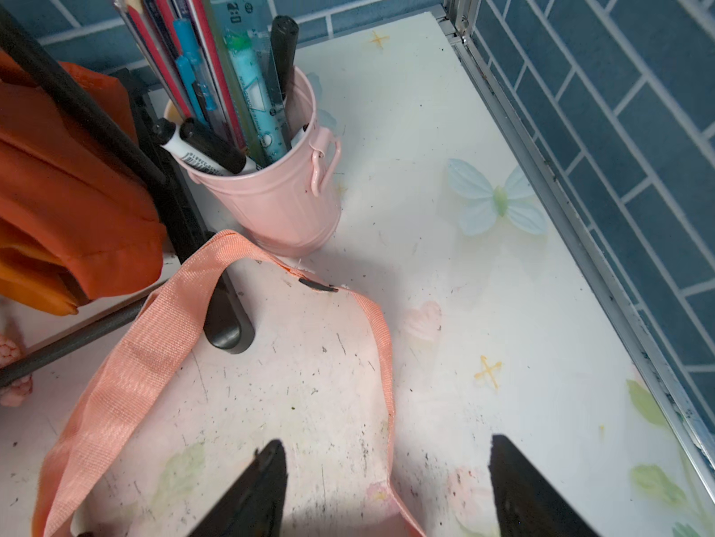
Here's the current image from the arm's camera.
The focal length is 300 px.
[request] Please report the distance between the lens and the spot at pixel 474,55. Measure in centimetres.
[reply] Roughly 39.4 centimetres.
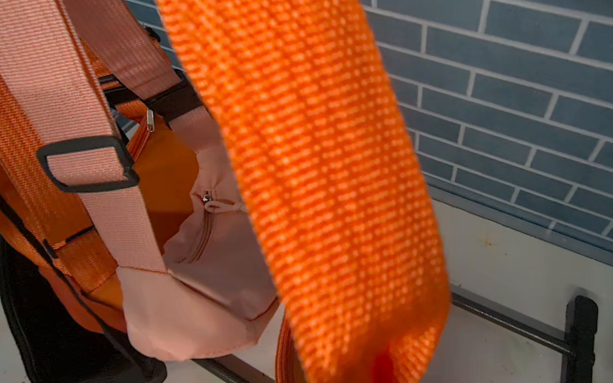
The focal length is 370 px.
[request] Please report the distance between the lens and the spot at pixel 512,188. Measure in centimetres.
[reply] Roughly 49.3 centimetres.
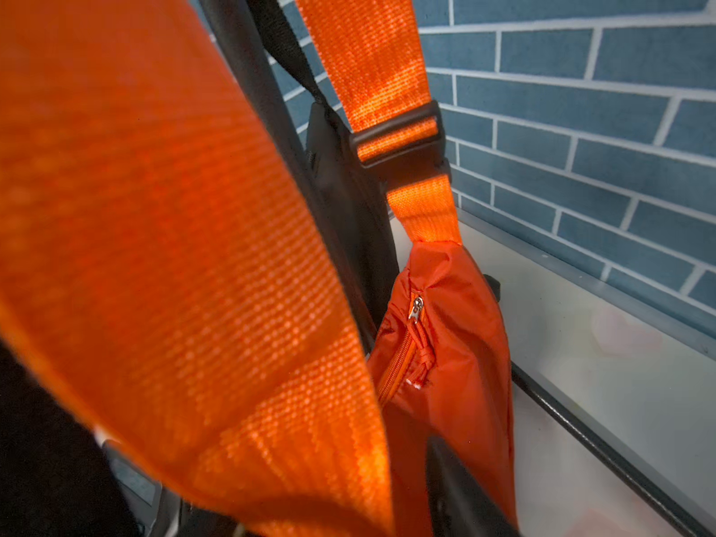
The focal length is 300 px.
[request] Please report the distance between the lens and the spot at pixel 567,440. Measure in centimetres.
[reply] Roughly 25.7 centimetres.
